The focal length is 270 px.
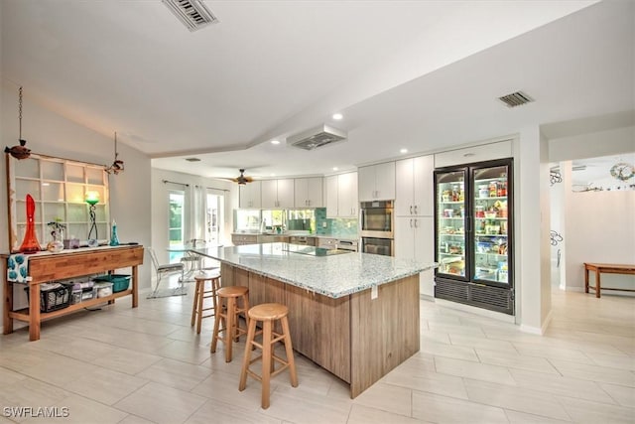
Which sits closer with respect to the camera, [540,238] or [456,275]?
[540,238]

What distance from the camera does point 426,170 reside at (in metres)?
4.16

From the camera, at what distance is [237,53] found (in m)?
2.08

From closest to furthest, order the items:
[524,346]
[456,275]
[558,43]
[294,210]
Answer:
[558,43], [524,346], [456,275], [294,210]

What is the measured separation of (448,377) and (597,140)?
3.59 metres

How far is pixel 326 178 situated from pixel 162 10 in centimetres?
479

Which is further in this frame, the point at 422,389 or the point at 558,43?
the point at 422,389

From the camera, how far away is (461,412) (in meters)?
1.81

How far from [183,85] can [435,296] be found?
4253mm

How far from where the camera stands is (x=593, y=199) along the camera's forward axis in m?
4.85

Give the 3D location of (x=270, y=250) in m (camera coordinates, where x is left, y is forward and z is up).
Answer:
(0.61, 3.47, -0.50)

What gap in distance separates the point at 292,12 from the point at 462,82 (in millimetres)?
1304

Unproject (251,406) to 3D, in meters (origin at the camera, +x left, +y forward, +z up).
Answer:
(0.46, 1.88, -1.37)

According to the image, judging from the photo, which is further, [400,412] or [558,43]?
[400,412]

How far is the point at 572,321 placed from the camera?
11.2ft

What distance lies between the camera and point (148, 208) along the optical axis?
190 inches

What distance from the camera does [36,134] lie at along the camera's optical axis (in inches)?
135

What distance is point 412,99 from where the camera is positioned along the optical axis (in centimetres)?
226

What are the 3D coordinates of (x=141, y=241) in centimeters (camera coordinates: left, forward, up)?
(310, 471, -52)

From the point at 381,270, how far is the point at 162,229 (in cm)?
525

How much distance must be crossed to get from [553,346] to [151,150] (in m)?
6.13

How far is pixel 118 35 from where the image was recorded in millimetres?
2020

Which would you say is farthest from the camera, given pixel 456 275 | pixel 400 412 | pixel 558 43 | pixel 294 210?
pixel 294 210
